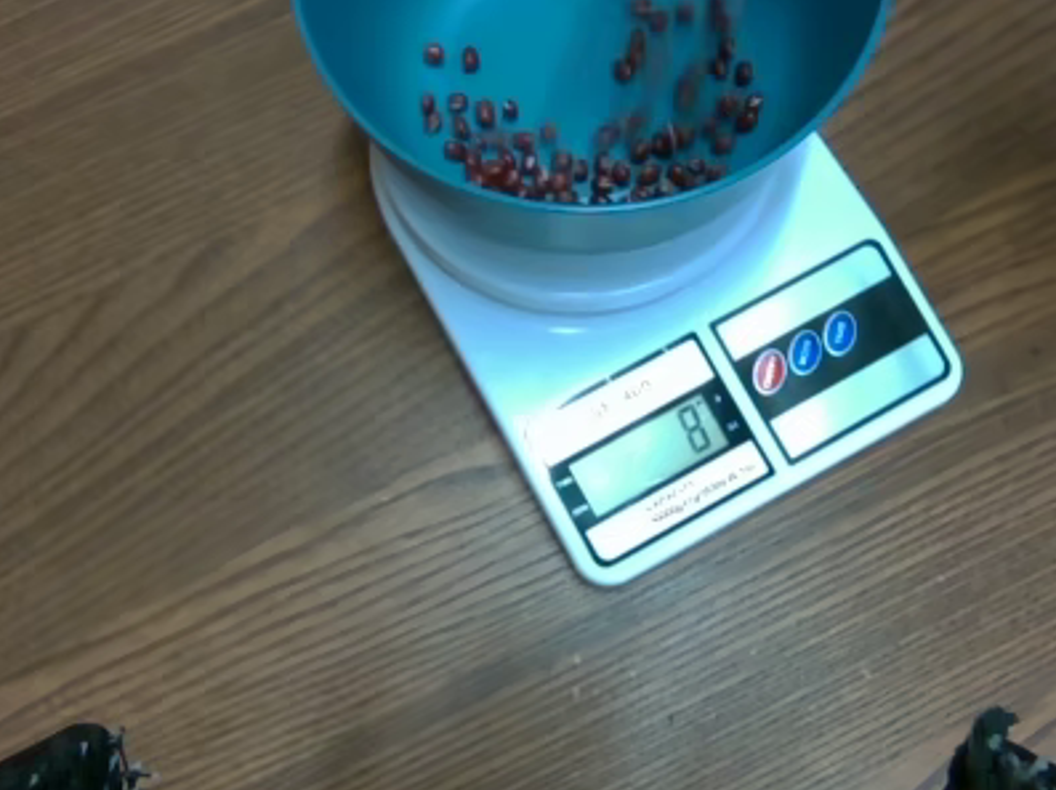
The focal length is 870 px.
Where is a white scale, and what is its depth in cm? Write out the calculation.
Pixel: (700, 363)
Edge pixels: (474, 381), (844, 175)
Apparent size = sqrt((844 - 474)^2 + (381 - 175)^2) = 423 px
True size ≈ 15.1 cm
Depth = focal length * true size / apparent size = 870 * 15.1 / 423 = 31.1 cm
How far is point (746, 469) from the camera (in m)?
0.292
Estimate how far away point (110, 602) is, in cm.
30.2
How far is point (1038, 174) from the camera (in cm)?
33.1
